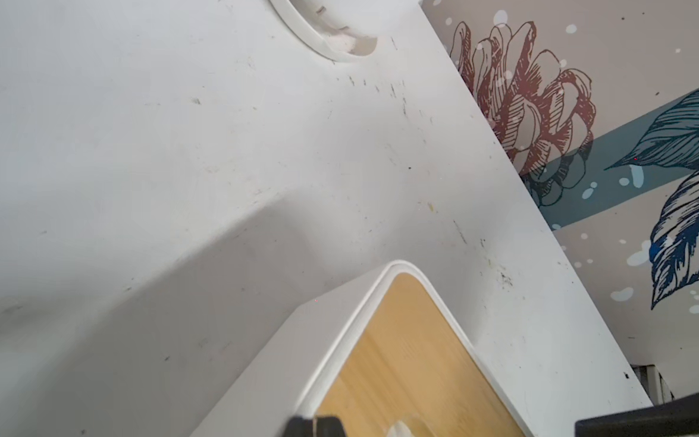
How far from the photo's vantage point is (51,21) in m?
0.16

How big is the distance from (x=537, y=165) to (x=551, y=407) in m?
0.34

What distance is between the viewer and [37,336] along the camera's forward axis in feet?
0.38

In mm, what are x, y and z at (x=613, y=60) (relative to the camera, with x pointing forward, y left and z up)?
(507, -315, 179)

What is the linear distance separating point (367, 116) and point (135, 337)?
0.23 meters

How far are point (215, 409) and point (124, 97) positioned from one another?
128mm

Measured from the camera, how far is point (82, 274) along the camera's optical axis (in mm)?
132

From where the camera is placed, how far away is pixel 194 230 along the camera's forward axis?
0.17m

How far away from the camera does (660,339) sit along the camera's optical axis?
0.60 m

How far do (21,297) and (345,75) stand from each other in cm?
25.5

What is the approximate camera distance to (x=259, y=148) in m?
0.21

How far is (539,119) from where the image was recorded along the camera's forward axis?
1.870 ft

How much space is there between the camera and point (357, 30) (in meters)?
0.29

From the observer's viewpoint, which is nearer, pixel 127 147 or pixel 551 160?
pixel 127 147

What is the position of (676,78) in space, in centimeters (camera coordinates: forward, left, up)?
(48.6, -37.0, 15.1)

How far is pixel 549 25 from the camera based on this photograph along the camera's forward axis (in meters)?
0.53

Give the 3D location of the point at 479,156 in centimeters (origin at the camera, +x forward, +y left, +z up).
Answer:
(45.1, -13.9, 6.5)

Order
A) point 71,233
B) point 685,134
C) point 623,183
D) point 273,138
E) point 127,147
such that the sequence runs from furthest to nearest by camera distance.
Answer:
1. point 623,183
2. point 685,134
3. point 273,138
4. point 127,147
5. point 71,233

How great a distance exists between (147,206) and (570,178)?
57.0 cm

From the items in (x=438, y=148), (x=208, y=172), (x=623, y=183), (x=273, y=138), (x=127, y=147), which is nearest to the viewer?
(x=127, y=147)

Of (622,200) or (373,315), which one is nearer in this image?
(373,315)

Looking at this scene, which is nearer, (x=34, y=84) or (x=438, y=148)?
(x=34, y=84)

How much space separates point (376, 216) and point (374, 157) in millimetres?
49
